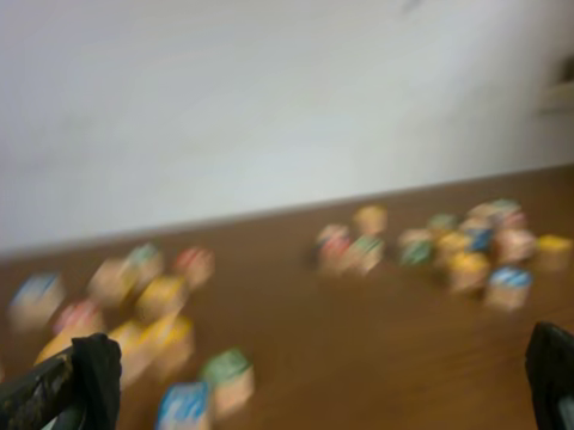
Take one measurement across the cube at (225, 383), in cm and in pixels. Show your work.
Real size ≈ 3.3 cm
Edges: (210, 389), (252, 374)
Apparent size = √((252 − 210)² + (389 − 374)²) = 45 px
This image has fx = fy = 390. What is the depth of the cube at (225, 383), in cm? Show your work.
Depth = focal length × real size / apparent size = 390 × 3.3 / 45 = 28.6 cm
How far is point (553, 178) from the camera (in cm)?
84.1
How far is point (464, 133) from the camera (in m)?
0.780
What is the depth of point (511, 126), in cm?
82.4
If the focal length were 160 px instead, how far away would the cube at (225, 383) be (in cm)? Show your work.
Depth = focal length × real size / apparent size = 160 × 3.3 / 45 = 11.7 cm
